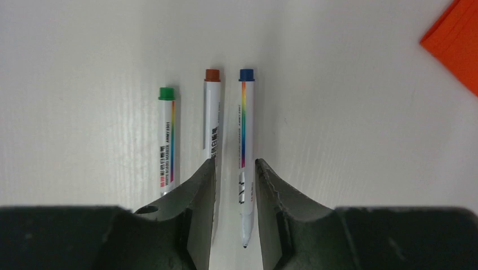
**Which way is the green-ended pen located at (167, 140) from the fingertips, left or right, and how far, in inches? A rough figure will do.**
That's 2 inches to the left.

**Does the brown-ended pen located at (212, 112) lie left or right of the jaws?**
Left, judging by the image.

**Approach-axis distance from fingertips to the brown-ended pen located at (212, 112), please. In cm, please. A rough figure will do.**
3 centimeters ahead.

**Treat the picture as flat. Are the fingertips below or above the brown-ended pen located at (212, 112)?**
In the picture, the fingertips are below the brown-ended pen located at (212, 112).

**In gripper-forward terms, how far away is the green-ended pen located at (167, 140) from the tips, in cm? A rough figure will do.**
2 centimeters ahead.

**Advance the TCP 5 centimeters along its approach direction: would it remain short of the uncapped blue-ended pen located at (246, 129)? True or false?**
False

